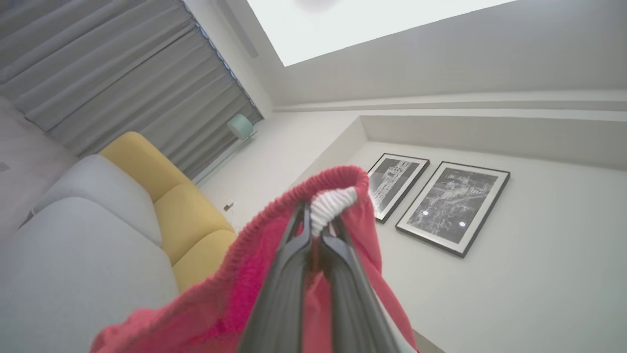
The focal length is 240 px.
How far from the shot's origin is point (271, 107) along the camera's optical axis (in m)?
3.68

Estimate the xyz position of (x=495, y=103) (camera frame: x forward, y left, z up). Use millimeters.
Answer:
(1351, -1056, 486)

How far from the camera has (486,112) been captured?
136.4 cm

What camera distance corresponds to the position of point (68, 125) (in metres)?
2.39

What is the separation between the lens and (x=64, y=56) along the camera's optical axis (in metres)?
2.25

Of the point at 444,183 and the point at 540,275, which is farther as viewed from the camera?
the point at 444,183

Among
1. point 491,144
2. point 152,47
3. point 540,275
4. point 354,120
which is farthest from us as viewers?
point 152,47

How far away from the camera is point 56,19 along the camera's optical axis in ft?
7.08

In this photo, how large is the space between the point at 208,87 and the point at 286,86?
3.418ft

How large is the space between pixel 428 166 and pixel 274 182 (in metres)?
1.22

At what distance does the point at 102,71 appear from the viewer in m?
2.44

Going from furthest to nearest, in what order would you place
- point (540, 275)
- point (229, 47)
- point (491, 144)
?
point (229, 47) → point (491, 144) → point (540, 275)

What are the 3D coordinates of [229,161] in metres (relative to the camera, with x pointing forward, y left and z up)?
(3.066, 1.076, 0.336)

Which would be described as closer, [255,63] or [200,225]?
[200,225]

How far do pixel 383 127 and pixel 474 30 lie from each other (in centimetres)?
88.0

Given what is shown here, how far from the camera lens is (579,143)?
42.23 inches

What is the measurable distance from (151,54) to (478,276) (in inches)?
142.54

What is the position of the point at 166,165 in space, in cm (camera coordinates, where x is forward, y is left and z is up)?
(228.8, 141.4, 20.6)

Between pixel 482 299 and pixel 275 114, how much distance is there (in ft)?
10.59

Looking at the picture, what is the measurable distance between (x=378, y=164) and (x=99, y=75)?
118.37 inches

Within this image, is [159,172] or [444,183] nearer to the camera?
[444,183]

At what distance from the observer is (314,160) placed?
2.03 meters

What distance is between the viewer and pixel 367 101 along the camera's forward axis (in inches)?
88.39
